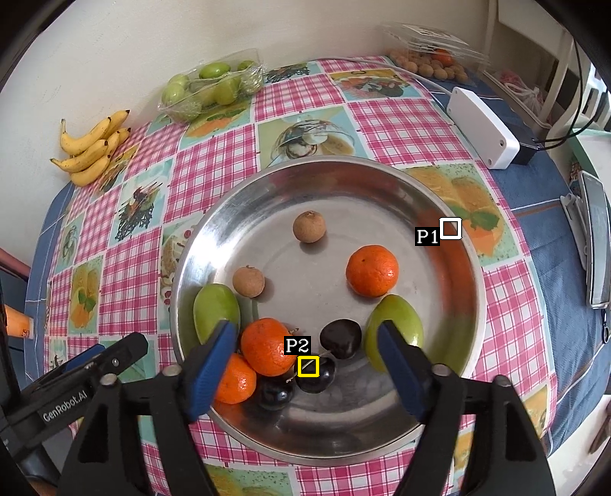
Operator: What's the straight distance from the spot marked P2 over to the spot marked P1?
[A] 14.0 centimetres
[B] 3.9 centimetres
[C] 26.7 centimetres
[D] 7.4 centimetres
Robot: [A] 14.0 centimetres
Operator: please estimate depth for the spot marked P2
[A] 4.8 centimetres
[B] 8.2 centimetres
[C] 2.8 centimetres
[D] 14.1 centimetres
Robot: [D] 14.1 centimetres
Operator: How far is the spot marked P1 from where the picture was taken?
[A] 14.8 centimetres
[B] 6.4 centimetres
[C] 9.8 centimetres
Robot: [A] 14.8 centimetres
